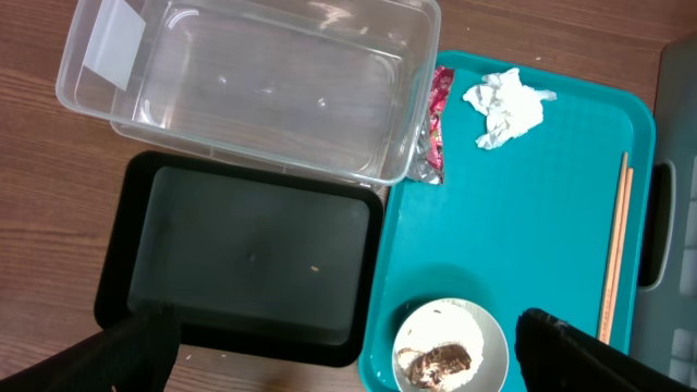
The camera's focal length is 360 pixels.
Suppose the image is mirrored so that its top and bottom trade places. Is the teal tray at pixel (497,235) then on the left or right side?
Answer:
right
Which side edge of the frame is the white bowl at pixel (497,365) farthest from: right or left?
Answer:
left
